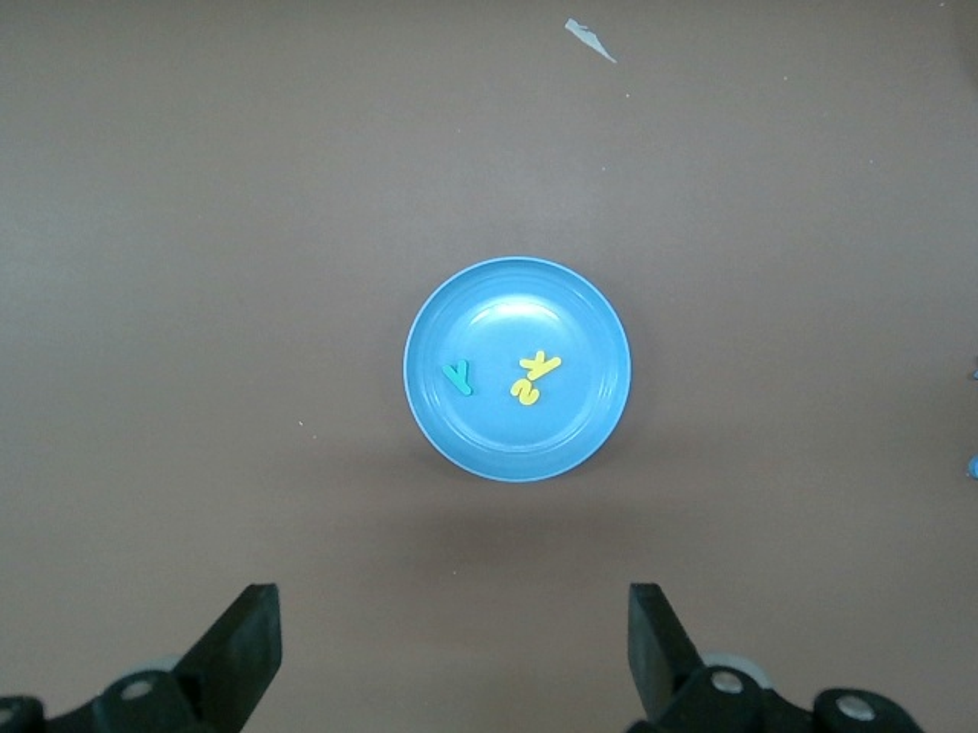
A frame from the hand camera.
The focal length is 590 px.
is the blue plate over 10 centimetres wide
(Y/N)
Y
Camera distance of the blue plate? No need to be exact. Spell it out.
fifty-three centimetres
